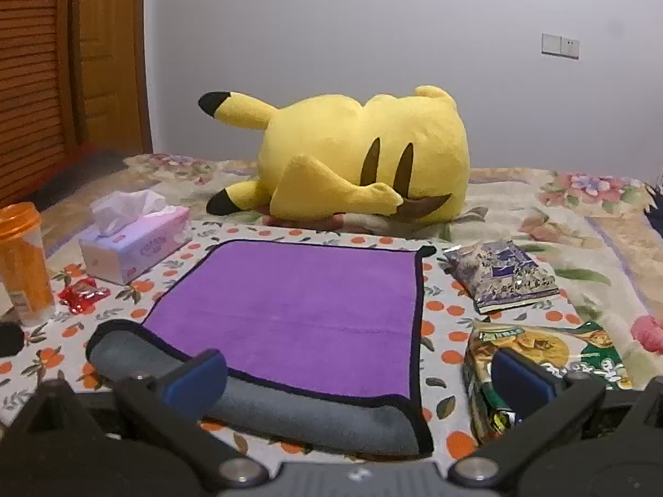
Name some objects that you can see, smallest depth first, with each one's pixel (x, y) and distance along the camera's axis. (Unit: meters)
1. green snack bag: [588, 347]; 0.298 m
2. purple cloth: [339, 321]; 0.398 m
3. red candy wrapper: [80, 296]; 0.402 m
4. pink tissue box: [120, 257]; 0.434 m
5. yellow plush toy: [406, 158]; 0.624 m
6. white wall switch: [569, 47]; 1.332 m
7. white wall switch: [551, 44]; 1.348 m

